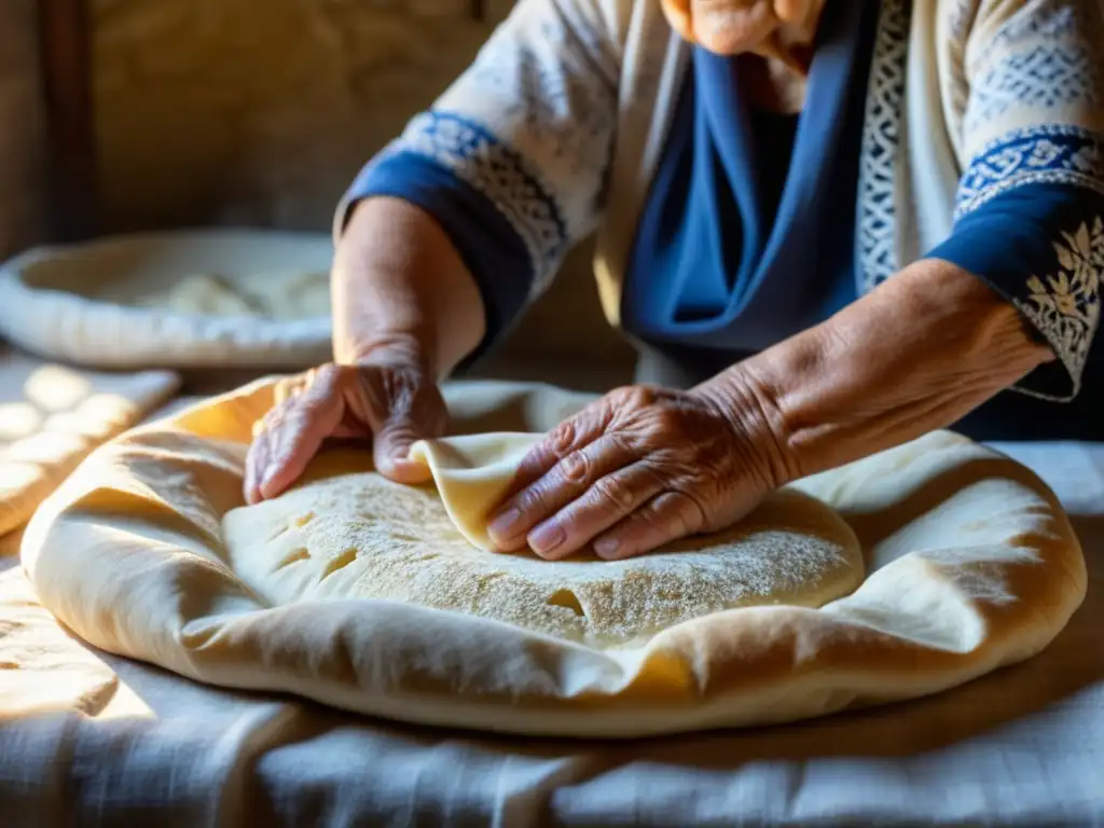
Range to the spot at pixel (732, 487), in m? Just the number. 1.184
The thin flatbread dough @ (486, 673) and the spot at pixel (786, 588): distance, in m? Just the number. 0.222
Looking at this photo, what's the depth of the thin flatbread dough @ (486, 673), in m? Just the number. 0.986
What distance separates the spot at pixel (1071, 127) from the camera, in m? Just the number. 1.251
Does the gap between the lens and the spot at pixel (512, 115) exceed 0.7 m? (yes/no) Yes.
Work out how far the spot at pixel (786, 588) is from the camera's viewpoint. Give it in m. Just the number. 1.122
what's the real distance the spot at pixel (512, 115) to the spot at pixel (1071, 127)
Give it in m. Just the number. 0.429
